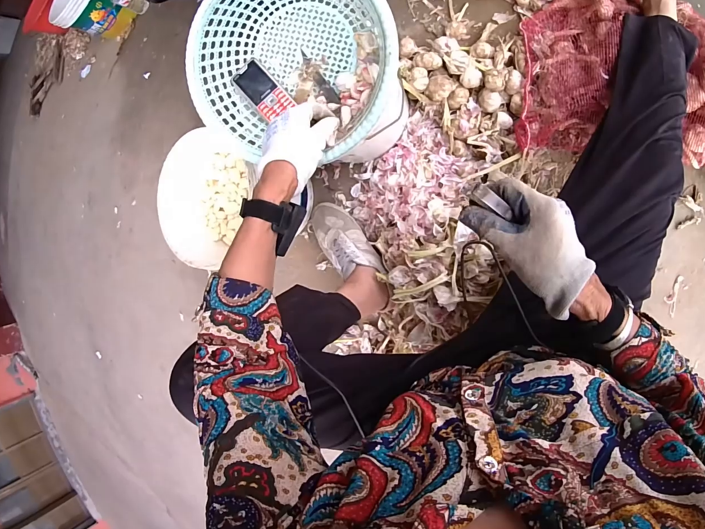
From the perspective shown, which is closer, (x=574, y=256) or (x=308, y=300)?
(x=574, y=256)

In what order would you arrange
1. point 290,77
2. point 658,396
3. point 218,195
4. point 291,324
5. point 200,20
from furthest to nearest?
1. point 218,195
2. point 291,324
3. point 290,77
4. point 200,20
5. point 658,396

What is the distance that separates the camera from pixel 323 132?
422mm

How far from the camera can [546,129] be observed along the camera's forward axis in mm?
573

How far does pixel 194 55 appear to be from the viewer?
42.2 centimetres

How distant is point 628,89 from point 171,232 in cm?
90.1

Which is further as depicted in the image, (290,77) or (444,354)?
(290,77)

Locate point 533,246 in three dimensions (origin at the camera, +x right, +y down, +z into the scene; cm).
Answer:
(15.9, -1.4, 27.5)

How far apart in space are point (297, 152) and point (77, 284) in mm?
1541

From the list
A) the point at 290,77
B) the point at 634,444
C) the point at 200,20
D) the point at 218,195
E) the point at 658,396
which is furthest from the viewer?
the point at 218,195

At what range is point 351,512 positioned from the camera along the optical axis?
8.19 inches

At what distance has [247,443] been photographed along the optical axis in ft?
0.830

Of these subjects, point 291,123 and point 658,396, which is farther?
point 291,123

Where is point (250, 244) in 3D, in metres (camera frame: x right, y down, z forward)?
(-0.111, -0.020, 0.363)

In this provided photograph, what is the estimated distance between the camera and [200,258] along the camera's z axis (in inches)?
26.32

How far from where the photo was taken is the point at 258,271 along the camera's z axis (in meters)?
0.363

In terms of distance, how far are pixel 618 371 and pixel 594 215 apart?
21.4cm

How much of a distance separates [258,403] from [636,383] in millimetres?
384

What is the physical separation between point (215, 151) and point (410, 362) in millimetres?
596

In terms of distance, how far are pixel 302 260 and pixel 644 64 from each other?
828 millimetres

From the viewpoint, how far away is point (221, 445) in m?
0.249

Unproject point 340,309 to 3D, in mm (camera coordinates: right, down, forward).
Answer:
(-22, 82, 627)

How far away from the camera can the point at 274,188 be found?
1.229 ft
